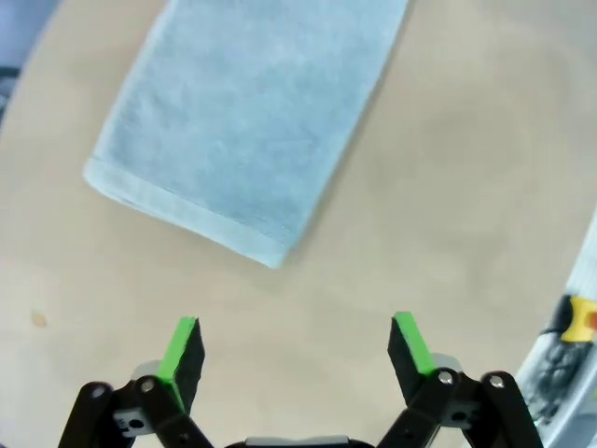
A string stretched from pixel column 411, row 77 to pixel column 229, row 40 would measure 5.7 in.
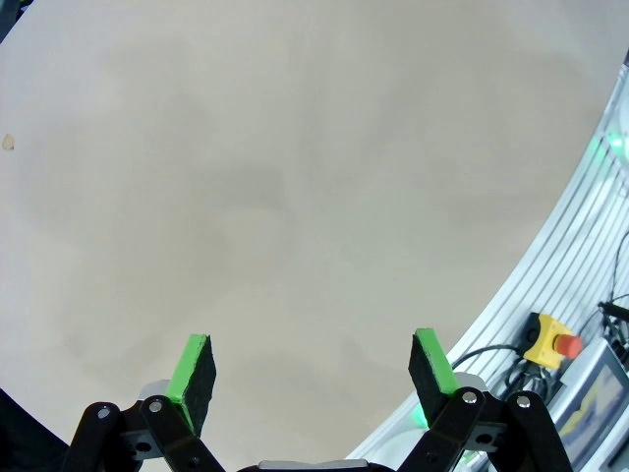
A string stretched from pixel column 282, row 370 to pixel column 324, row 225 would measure 5.7 in.
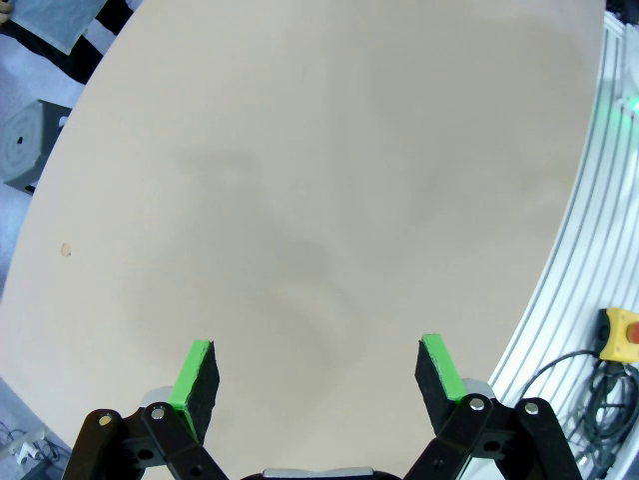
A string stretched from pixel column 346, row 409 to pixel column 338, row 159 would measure 9.8 in.
